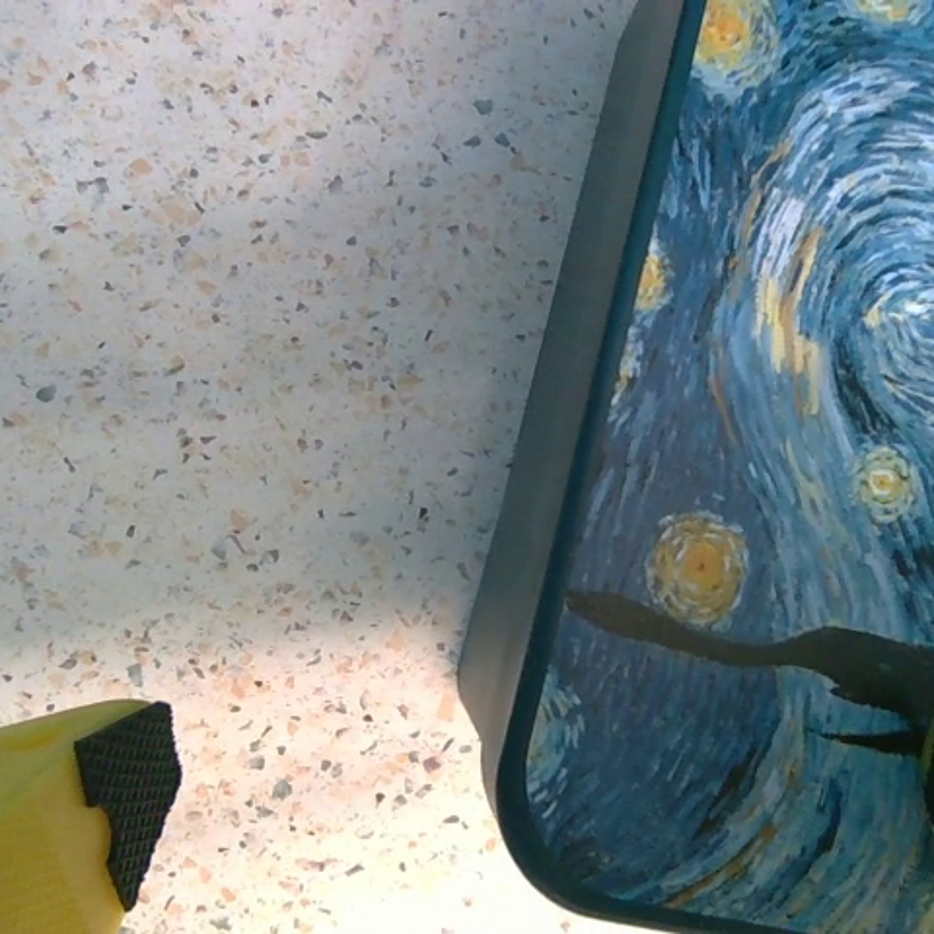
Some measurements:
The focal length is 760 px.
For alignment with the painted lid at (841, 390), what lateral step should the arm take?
It's 3.7 centimetres right.

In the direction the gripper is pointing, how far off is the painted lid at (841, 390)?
About 2.2 centimetres along the axis.

